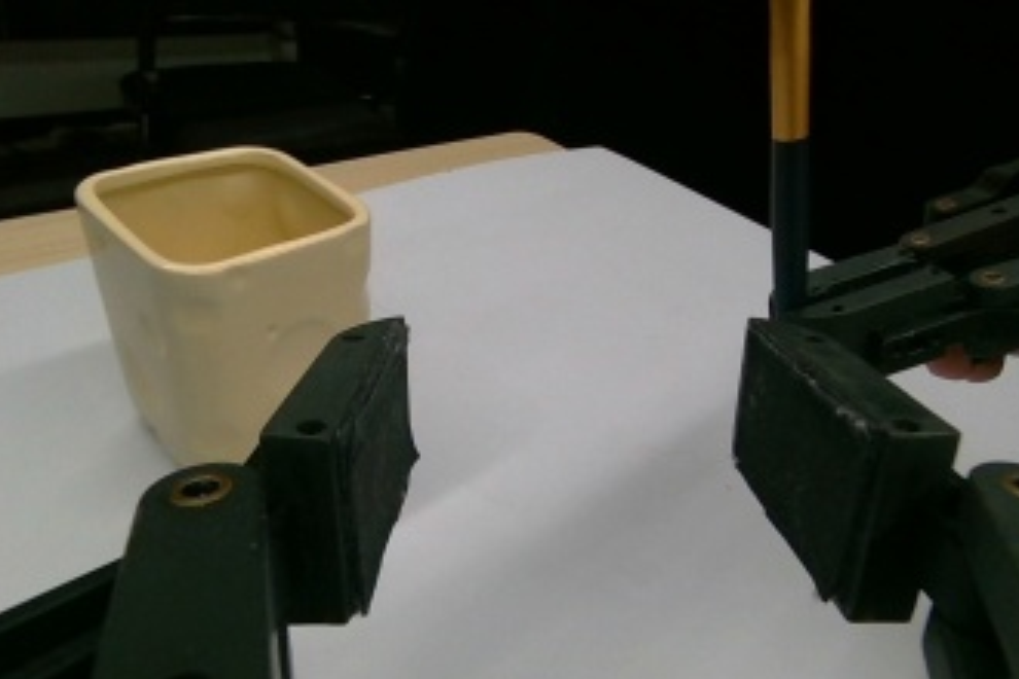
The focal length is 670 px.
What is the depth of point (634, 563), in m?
0.280
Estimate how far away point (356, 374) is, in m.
0.087
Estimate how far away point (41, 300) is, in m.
0.349
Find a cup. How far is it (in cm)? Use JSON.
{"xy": [230, 239], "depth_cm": 29.0}
